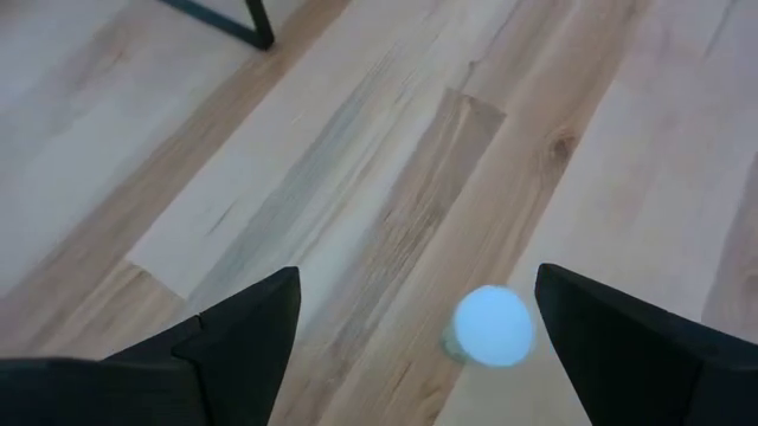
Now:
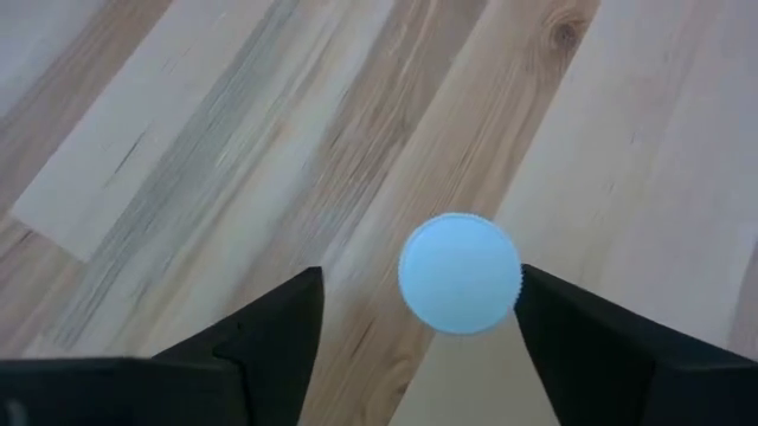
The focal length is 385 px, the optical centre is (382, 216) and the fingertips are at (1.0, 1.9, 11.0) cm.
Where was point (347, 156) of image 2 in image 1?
[394, 232]
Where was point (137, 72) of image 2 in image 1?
[230, 155]
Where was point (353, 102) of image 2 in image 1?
[400, 189]
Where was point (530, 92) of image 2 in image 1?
[534, 190]
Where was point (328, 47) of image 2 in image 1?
[382, 145]
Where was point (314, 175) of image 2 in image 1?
[368, 244]
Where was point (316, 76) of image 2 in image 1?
[373, 166]
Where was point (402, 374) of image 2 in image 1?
[434, 404]
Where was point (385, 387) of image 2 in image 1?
[421, 414]
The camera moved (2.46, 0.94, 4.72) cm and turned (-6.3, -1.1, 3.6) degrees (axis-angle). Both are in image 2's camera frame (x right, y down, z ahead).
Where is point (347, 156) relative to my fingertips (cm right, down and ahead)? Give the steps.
Match in image 1: (394, 232)
Lens distortion: small
Corrected for the turn = (394, 232) rotated by (6.3, 1.1, -3.6) degrees = (401, 189)
Disparity in x = 401 - 347 = 54 px
Pixels from centre = 401 - 382 = 19 px
Depth = (focal length * move right - pixels from centre * move ahead) / disparity = (385 * 2.46 - 19 * 4.72) / 54 = (947.1 - 89.68) / 54 = 857.42 / 54 = 15.9 cm
Right of the camera = (x - centre x) * depth / focal length = (347 - 382) * 15.9 / 385 = -1.4 cm
Down from the camera = (y - centre y) * depth / focal length = (156 - 216) * 15.9 / 385 = -2.5 cm
From the fingertips = (right, down, depth) - fingertips = (-1.4, -2.5, 15.9) - (1.0, 1.9, 11.0) = (-2.4, -4.4, 4.9) cm
Would closing now pinch that exact spot? no
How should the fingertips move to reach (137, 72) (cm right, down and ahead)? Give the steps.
Match in image 1: (230, 155)
Lens distortion: small
Corrected for the turn = (230, 155) rotated by (6.3, 1.1, -3.6) degrees = (230, 121)
Disparity in x = 230 - 137 = 93 px
Pixels from centre = 230 - 382 = -152 px
Depth = (focal length * move right - pixels from centre * move ahead) / disparity = (385 * 2.46 - (-152) * 4.72) / 93 = (947.1 - (-717.44)) / 93 = 1664.54 / 93 = 17.9 cm
Right of the camera ≈ -11.6 cm
Down from the camera ≈ -6.8 cm
From the fingertips = (right, down, depth) - fingertips = (-11.6, -6.8, 17.9) - (1.0, 1.9, 11.0) = (-12.6, -8.7, 6.9) cm
Would closing now pinch that exact spot? no
